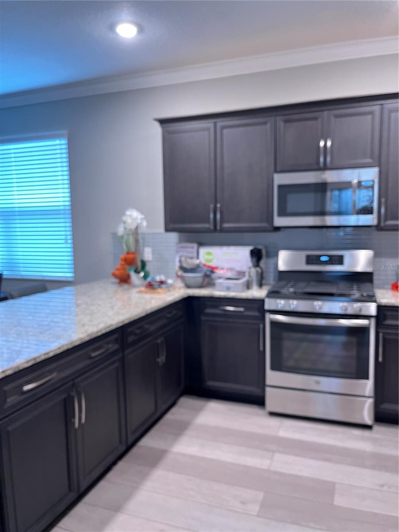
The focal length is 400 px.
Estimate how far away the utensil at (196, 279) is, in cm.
349.8
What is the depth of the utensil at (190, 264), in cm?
352.9
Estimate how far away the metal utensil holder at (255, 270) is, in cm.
337.9
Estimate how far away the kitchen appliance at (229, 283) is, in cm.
334.4
